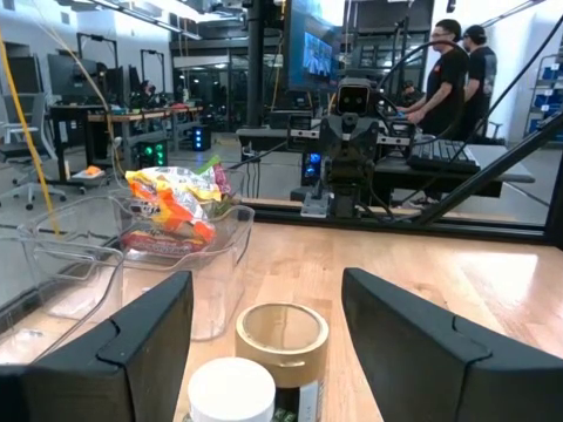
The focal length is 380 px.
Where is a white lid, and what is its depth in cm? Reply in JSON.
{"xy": [230, 387], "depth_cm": 19.0}
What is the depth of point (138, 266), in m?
0.574
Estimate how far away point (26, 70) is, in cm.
488.4
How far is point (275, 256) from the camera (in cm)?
61.4
